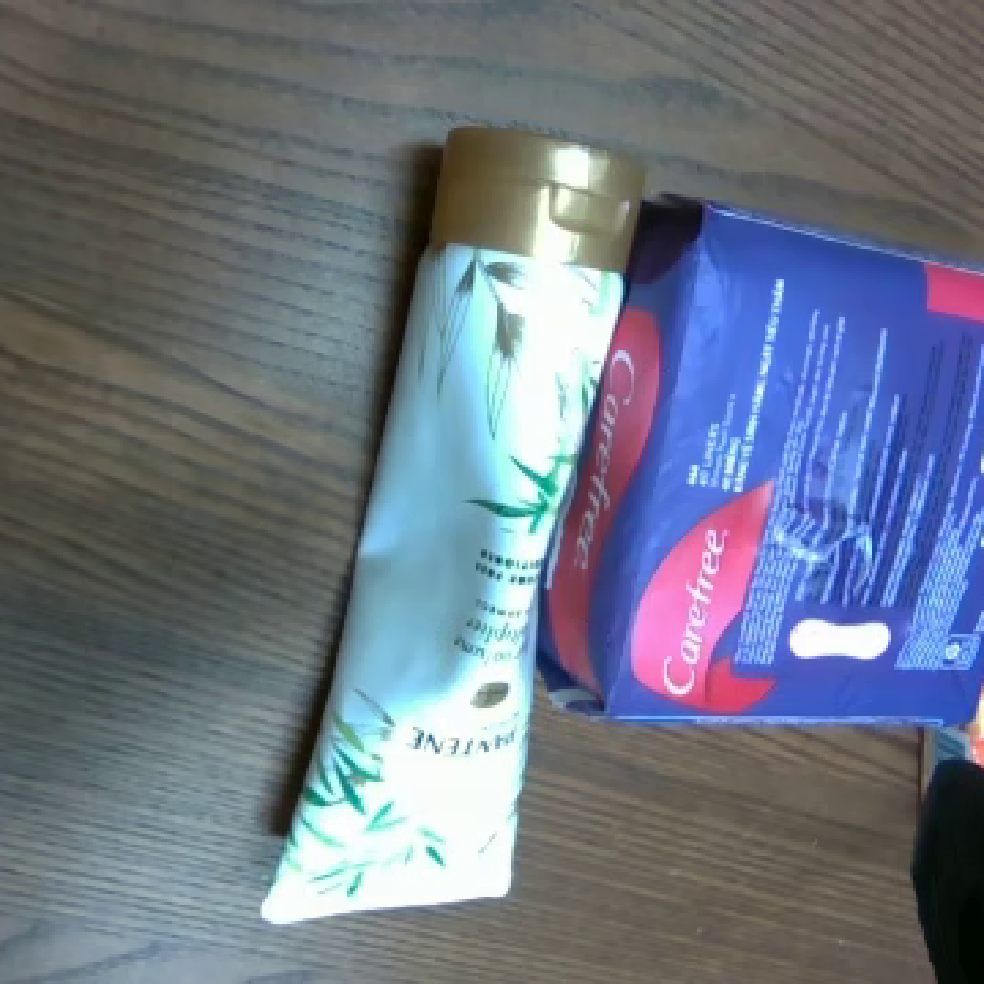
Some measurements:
> Which half of the photo could you skip when looking for the box seen at [783, 572], left or right?
A. right
B. left
B
> If I pad the canvas so the box seen at [783, 572] ends up centred, which side needs no padding, right or left?
A. right
B. left
B
